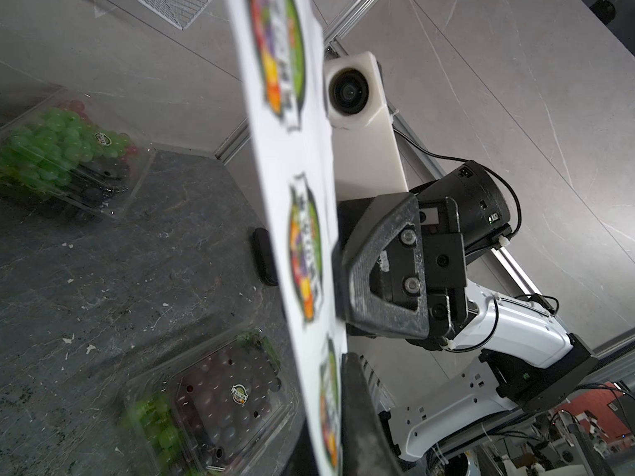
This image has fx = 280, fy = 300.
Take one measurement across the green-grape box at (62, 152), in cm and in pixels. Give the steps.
Actual size ≈ 18.4 cm
Edges: (37, 206), (90, 96)
Apparent size = √((90 − 37)² + (206 − 96)²) = 122 px
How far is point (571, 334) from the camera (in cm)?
35.2
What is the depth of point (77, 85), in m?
0.471
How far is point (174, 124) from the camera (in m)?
0.683
